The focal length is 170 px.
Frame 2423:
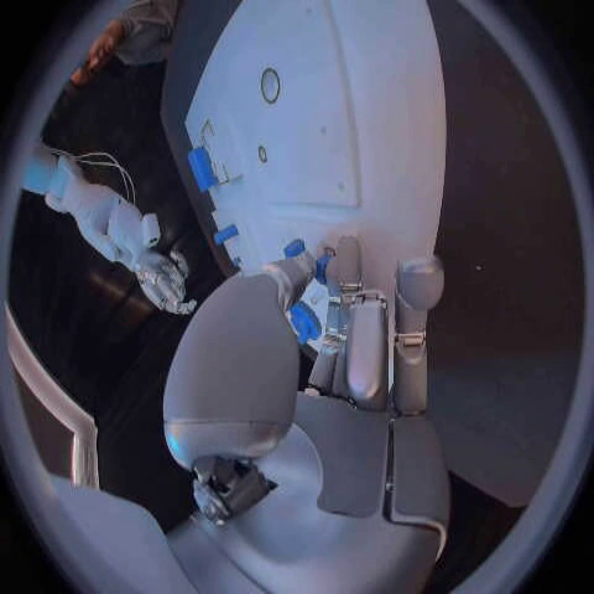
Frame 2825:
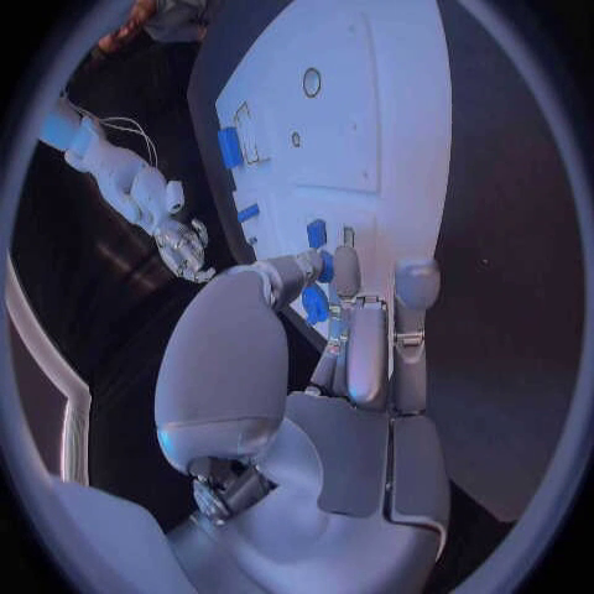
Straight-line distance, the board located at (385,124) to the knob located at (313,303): twenty centimetres.
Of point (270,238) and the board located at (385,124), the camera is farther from point (270,238).
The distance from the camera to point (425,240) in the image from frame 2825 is ten centimetres.
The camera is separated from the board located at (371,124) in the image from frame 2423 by seven centimetres.
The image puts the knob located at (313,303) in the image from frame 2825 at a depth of twenty-five centimetres.
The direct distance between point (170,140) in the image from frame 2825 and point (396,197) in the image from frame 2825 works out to sixty-six centimetres.
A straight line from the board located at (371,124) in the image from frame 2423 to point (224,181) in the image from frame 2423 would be seventeen centimetres long.
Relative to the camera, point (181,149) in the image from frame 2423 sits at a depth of twenty-eight centimetres.
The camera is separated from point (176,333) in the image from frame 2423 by eighty-two centimetres.
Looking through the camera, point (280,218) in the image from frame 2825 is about twenty-four centimetres away.
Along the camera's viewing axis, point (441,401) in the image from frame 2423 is thirteen centimetres out.
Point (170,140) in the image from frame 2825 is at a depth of thirty-six centimetres.
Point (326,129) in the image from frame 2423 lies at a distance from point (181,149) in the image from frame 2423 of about forty-one centimetres.
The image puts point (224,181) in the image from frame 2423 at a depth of seventeen centimetres.
